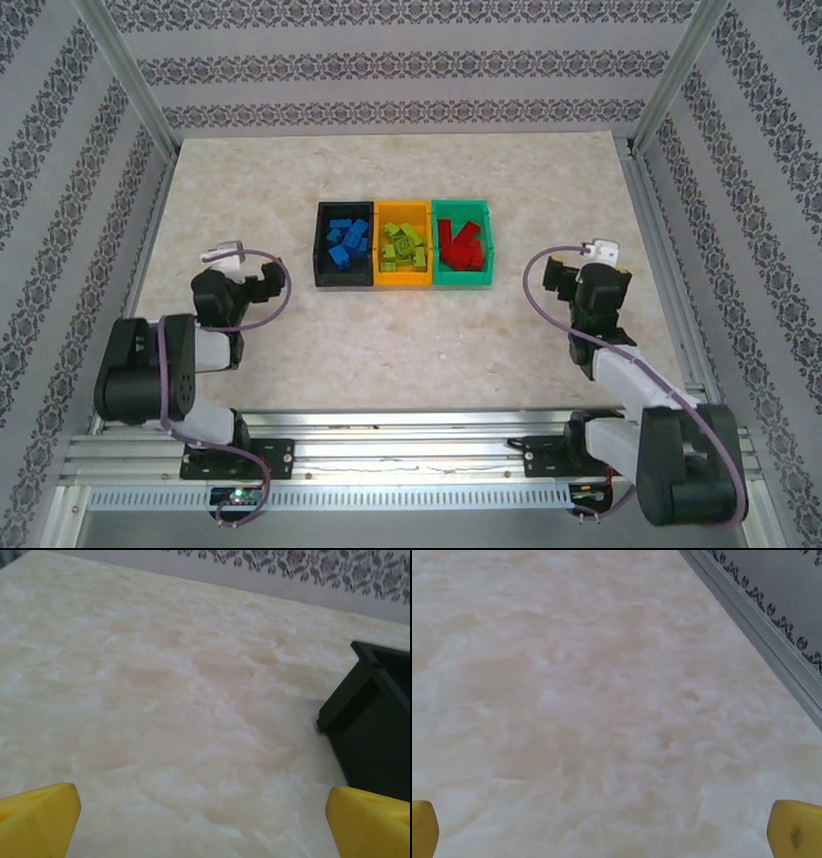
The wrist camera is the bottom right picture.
The aluminium frame rail at (773, 644) sits 13.5 inches from the camera.
The spot at (647, 637) sits 12.0 inches from the camera.
Checking the spot at (804, 616) against the spot at (575, 656), the one with less depth is the spot at (575, 656).
Seen from the camera, the spot at (654, 770) lies at a depth of 8.9 inches.
The 3D distance between the spot at (804, 616) and the aluminium frame rail at (773, 644) comes to 1.9 inches.
The spot at (731, 828) sits 8.1 inches from the camera.
Taking depth into account, the spot at (708, 719) and the spot at (647, 637) are 3.8 inches apart.
Along the camera's viewing axis, the spot at (708, 719) is 10.0 inches out.
